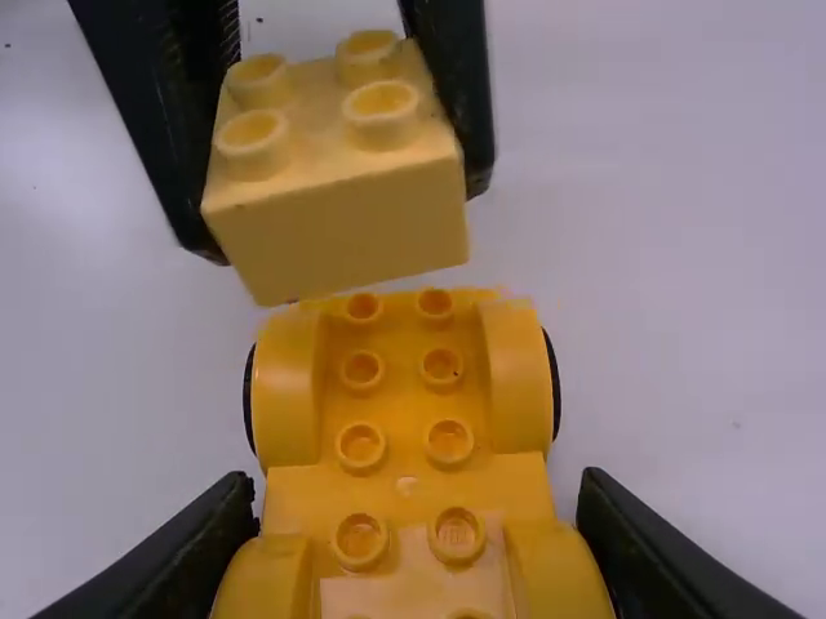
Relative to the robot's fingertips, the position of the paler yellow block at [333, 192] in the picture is higher.
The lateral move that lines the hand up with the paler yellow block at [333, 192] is 1 centimeter to the left.
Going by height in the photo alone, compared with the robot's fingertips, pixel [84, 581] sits lower.
